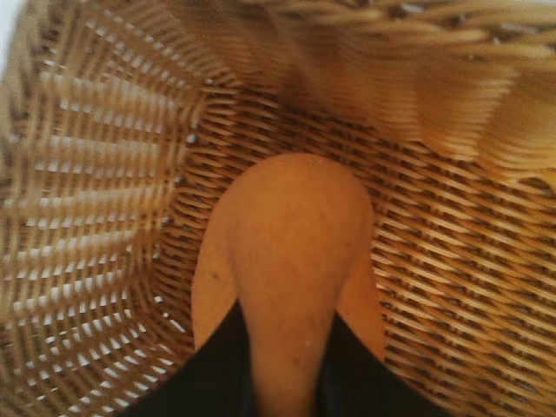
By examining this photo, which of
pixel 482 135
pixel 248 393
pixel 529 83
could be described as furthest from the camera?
pixel 482 135

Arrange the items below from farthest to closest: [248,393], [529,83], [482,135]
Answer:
[482,135], [529,83], [248,393]

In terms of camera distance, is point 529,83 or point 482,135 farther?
point 482,135

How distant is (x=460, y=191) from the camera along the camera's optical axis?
0.168 meters

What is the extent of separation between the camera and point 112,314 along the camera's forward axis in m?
0.203

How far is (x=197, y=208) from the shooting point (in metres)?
0.206

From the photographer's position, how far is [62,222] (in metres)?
0.176

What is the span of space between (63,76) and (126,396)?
0.123 meters

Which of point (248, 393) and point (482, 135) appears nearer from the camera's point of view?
point (248, 393)

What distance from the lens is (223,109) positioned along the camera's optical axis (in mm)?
198

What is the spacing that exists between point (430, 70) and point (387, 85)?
0.021 meters

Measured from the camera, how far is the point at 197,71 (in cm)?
18.8

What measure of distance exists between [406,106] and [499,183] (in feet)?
0.160

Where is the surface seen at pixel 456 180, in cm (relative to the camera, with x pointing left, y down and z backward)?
(-6.6, -0.8, -16.9)

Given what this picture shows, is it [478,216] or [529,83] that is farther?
[478,216]

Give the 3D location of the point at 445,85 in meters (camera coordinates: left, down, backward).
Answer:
(-0.044, -0.031, -0.121)

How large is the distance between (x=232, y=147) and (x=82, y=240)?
0.073m

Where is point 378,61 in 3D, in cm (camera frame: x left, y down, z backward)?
(-2.7, -3.8, -12.3)

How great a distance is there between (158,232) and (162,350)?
2.07 inches

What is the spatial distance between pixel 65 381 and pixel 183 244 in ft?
0.230

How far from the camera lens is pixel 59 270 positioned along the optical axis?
18.2cm

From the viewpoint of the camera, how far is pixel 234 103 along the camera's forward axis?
196mm

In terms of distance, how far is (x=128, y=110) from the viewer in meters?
0.179
